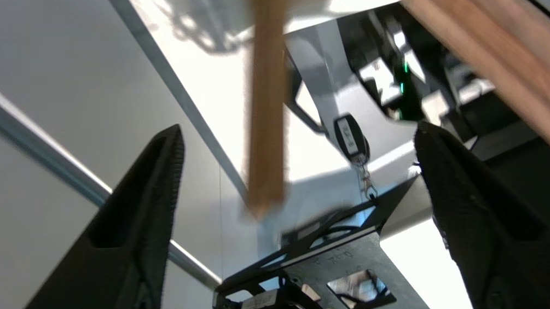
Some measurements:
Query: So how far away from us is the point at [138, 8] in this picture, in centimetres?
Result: roughly 70.6 cm
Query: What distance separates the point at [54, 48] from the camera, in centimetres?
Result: roughly 44.8 cm
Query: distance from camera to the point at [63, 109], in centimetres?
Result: roughly 43.1 cm
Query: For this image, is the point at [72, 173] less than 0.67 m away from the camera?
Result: yes
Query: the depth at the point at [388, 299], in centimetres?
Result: roughly 35.3 cm
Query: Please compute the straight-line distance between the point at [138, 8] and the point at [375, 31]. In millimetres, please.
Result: roughly 464 mm
